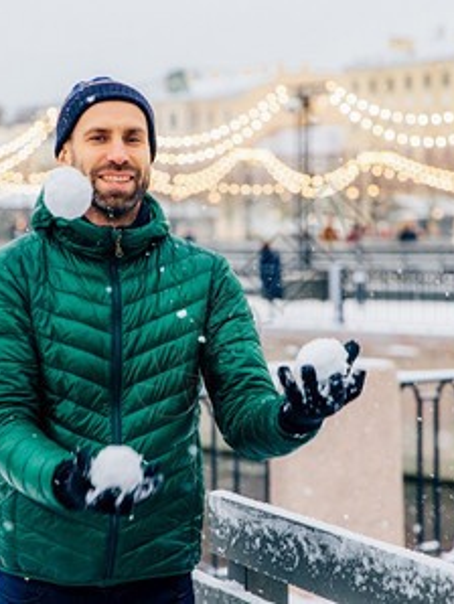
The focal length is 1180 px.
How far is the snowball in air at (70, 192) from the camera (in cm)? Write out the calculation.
Edge pixels: (67, 165), (67, 220)
True size ≈ 11.4 cm
Size in the image = 220 - 165 = 55 px
Distance from the camera = focal length × true size / size in the image = 1180 × 11.4 / 55 = 244.6 cm
